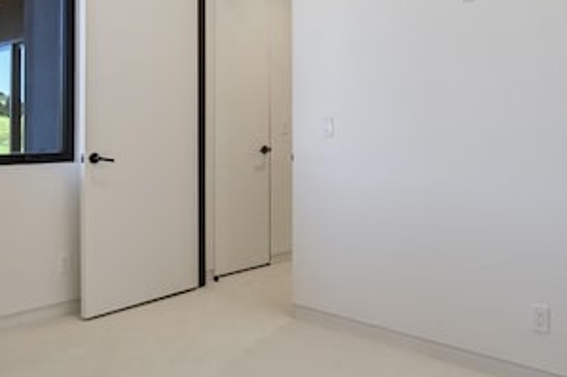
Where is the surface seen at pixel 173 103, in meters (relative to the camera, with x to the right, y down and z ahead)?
(-0.74, -0.58, 3.80)

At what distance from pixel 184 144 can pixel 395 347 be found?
73.7 inches

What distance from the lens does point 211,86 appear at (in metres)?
4.11

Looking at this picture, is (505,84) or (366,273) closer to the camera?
(505,84)

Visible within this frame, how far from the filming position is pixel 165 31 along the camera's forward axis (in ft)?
12.1

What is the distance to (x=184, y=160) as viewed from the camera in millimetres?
3927

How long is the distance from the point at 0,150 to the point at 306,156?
1775 millimetres

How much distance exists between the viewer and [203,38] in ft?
13.1

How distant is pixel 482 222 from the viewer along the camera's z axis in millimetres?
2700

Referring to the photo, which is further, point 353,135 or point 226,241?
point 226,241

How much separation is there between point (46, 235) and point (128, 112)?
87cm

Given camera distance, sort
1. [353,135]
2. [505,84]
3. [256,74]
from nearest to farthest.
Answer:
[505,84] < [353,135] < [256,74]

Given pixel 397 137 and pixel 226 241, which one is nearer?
pixel 397 137

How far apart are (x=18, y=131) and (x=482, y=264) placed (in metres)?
2.68

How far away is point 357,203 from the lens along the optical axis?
3153mm

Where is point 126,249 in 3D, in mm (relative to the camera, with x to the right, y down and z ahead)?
(-975, 362, 3577)

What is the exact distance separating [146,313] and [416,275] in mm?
1623

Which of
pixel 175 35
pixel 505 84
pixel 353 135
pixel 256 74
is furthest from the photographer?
pixel 256 74

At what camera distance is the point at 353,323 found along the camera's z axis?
3235 mm

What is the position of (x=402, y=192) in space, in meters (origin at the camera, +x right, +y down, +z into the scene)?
(0.60, 0.01, 2.96)

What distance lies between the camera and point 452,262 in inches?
111

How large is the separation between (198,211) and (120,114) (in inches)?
37.4

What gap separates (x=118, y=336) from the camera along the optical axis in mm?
3140
